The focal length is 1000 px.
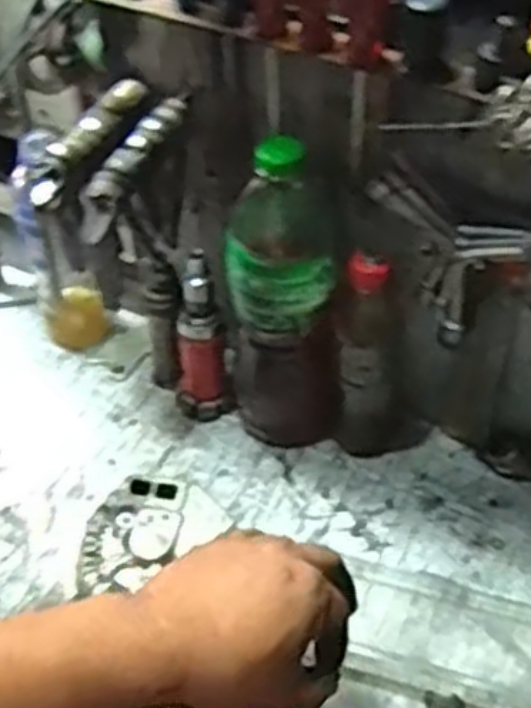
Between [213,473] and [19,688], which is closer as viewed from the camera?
[19,688]

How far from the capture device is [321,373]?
747mm

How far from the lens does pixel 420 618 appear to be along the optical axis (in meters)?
0.710

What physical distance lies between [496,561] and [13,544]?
1.169 ft

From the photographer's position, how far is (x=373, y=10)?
0.525 m

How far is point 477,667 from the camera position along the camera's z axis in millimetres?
683

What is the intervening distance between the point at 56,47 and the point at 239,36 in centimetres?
58.0

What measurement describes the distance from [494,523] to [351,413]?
0.135m

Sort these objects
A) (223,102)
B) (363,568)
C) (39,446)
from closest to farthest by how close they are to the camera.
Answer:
(223,102) → (363,568) → (39,446)

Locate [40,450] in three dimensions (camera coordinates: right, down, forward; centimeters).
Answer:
(-18.0, 7.6, 81.1)

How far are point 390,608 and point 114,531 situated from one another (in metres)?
0.202

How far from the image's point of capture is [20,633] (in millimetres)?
461

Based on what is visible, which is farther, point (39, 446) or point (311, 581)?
point (39, 446)

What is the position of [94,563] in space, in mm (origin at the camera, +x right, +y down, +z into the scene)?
(-119, 145, 712)

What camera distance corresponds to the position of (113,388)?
2.812 ft

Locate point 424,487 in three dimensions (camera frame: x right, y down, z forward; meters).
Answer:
(0.124, 0.103, 0.785)

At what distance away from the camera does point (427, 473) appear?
2.605 feet

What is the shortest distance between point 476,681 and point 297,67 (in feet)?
1.357

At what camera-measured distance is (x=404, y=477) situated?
791 millimetres

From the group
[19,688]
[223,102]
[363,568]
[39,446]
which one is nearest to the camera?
[19,688]

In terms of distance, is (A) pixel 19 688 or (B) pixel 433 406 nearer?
(A) pixel 19 688

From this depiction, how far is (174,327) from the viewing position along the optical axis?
2.607 feet

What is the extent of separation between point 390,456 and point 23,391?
31.1 cm
